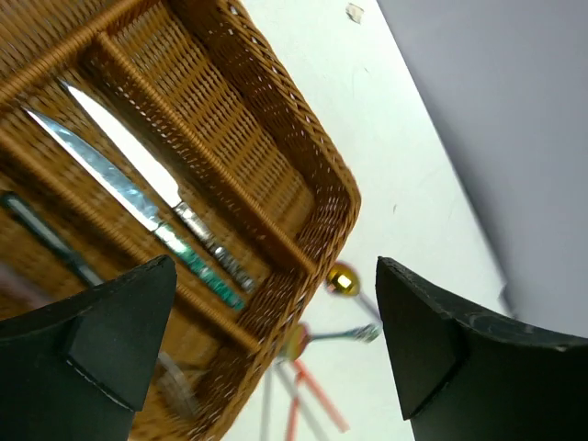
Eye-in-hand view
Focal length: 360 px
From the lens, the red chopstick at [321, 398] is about 18.1 in away.
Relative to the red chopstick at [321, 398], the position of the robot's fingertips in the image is higher.
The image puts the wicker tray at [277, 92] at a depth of 12.6 in.
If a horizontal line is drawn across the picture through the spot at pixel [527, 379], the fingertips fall above it.
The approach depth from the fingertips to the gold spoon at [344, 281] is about 5.9 in.
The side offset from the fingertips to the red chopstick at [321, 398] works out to 1.9 in to the right.
